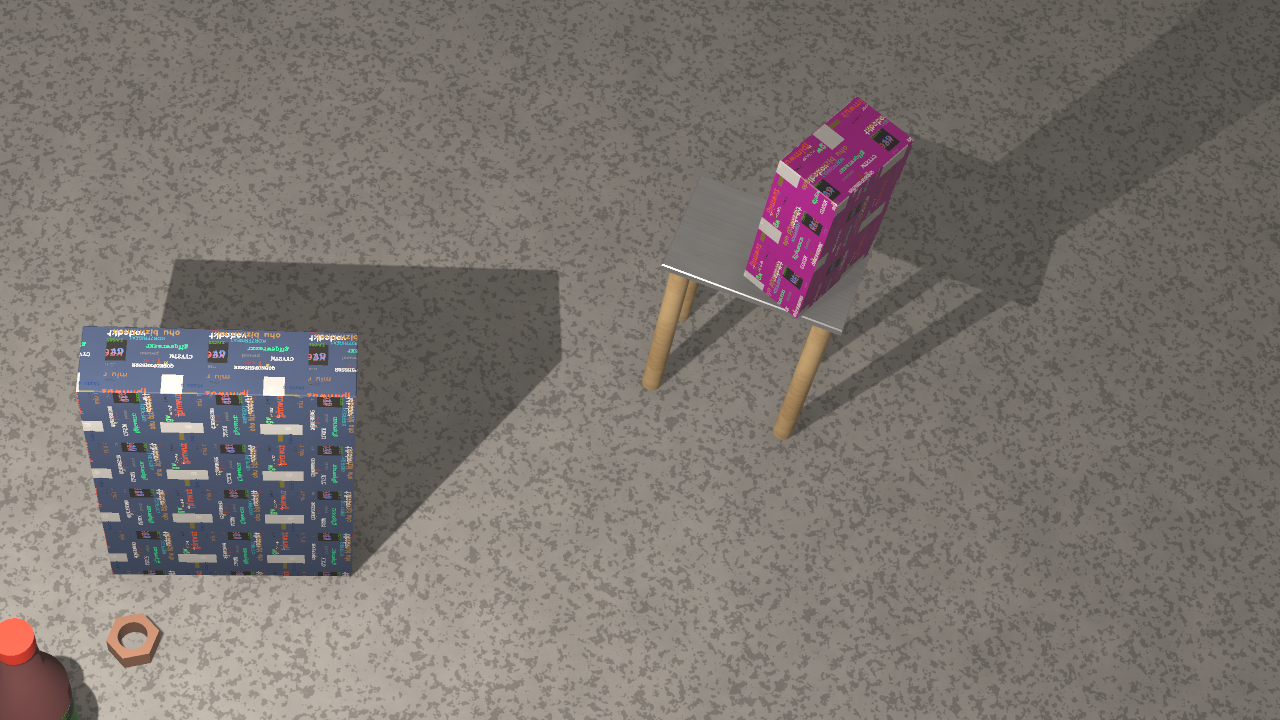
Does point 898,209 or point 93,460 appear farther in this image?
point 898,209

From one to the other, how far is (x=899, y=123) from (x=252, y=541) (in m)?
0.857

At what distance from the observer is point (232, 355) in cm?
151.8

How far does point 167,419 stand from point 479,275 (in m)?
0.502

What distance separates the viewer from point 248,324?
6.235 ft

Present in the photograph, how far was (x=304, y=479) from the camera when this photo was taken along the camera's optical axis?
5.311 ft

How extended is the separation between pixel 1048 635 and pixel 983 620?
2.43 inches

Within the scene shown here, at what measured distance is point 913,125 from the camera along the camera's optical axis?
2.145 m

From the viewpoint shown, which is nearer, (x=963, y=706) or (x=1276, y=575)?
(x=963, y=706)

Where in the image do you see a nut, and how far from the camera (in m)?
[126, 628], 1.709 m

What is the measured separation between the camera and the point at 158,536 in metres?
1.689

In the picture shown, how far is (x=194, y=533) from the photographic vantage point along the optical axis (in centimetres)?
168.8

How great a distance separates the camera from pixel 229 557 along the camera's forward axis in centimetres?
173.0

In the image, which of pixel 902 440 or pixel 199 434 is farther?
pixel 902 440

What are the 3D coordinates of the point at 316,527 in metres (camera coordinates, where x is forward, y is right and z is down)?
(1.692, -0.275, 0.142)

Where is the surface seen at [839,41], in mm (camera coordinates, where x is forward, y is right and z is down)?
(2195, 220, -351)

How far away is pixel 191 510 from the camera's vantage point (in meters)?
1.653

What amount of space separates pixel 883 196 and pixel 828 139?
88mm
